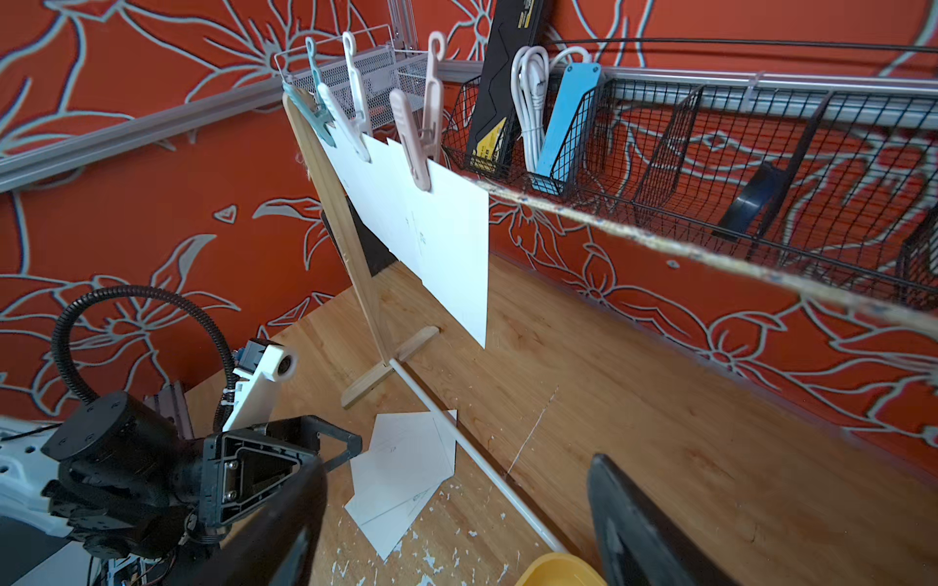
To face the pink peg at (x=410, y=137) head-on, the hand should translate 3.0 cm left and 7.5 cm up.
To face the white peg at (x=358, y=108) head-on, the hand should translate 7.8 cm left and 8.9 cm up.
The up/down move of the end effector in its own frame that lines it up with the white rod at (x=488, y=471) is 34.2 cm down.
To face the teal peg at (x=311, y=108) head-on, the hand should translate 13.5 cm left and 8.9 cm up.
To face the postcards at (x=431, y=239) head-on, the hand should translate 2.4 cm left and 0.4 cm up.
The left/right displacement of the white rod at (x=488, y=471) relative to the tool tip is 4.0 cm right.
